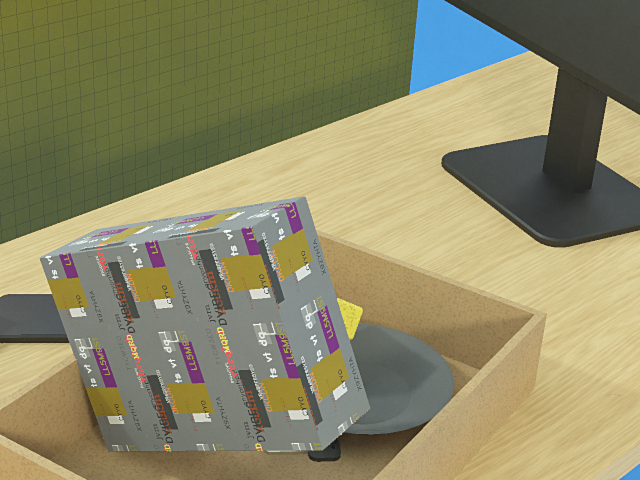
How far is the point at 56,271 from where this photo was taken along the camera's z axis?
91.9cm

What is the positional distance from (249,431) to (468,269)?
1.400 feet

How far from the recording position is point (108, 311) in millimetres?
903

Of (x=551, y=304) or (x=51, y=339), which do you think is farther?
(x=551, y=304)

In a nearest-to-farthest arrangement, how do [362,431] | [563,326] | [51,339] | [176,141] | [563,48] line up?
[362,431]
[51,339]
[563,326]
[563,48]
[176,141]

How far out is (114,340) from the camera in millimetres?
911

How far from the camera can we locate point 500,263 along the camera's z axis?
1.25 m

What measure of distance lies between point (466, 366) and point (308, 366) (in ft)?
0.94

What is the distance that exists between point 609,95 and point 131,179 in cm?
68.9

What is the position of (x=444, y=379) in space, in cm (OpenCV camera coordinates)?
(10.1, 11.3, 103.7)

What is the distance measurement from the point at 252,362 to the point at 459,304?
27.8 cm

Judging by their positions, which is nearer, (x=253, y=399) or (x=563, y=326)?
(x=253, y=399)

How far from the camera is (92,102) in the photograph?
159.8 cm

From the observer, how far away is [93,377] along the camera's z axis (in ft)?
3.08

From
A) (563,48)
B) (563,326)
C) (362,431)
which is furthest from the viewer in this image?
(563,48)

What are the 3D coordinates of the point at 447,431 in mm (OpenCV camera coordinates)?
(91, 137, 915)

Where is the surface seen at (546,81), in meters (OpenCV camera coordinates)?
(0.296, -0.207, 1.671)

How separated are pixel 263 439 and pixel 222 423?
0.03m

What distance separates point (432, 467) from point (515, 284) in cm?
34.3

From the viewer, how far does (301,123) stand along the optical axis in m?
1.90

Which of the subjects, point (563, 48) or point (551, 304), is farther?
point (563, 48)

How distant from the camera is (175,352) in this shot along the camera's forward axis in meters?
0.88

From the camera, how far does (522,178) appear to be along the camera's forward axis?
4.571 feet
